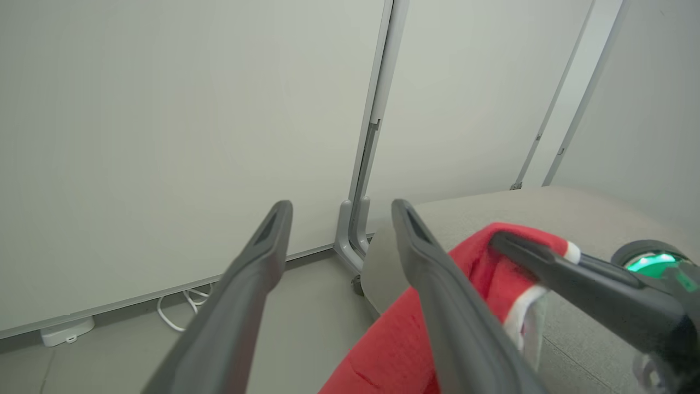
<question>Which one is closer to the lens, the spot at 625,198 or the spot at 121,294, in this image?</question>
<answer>The spot at 121,294</answer>
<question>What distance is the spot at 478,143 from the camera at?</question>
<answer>Around 1.110 m</answer>
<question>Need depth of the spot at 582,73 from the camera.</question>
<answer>Around 1.166 m</answer>
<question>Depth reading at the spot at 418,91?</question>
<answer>Around 0.815 m</answer>
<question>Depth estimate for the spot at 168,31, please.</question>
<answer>Around 0.439 m</answer>
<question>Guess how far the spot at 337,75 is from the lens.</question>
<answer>Around 0.652 m</answer>
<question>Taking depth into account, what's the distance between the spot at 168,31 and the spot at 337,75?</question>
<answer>Around 0.350 m</answer>
